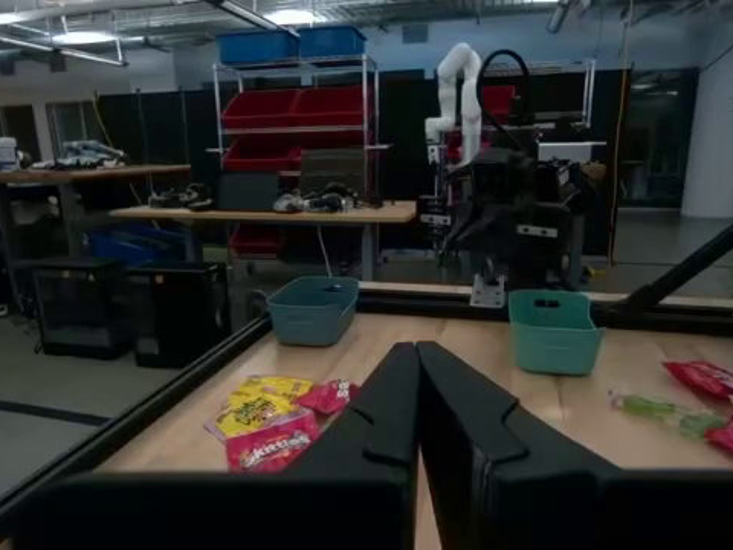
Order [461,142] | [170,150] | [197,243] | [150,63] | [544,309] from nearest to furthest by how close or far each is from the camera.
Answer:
[544,309] → [461,142] → [197,243] → [170,150] → [150,63]

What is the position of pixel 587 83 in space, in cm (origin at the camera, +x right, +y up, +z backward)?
(169.2, 147.0, -379.0)

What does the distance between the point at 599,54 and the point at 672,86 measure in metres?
0.70

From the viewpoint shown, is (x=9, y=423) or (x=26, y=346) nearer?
(x=9, y=423)

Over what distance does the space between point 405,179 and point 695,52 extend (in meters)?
2.89

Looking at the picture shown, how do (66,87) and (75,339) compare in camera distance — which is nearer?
(75,339)

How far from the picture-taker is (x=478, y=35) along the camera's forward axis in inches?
174.21

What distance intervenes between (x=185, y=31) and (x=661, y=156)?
176.71 inches

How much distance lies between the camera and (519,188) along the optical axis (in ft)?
1.96

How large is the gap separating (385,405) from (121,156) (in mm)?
4149

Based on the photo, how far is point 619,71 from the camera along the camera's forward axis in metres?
3.99

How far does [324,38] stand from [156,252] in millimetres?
1884

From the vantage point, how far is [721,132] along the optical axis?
431.3 centimetres

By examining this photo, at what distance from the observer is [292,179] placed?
3301 mm

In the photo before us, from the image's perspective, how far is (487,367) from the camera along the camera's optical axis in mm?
585

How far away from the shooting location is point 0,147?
3.19 meters

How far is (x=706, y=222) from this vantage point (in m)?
4.51

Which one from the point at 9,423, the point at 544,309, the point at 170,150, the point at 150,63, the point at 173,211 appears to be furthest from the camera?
the point at 150,63

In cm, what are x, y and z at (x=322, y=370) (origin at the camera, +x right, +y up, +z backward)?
(-5.2, -11.4, -59.1)

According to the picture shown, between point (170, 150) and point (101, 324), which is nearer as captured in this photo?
point (101, 324)

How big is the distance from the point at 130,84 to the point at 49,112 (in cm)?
86.4

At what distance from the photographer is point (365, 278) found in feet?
9.73

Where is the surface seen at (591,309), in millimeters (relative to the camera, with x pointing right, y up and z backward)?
(323, -50, -709)
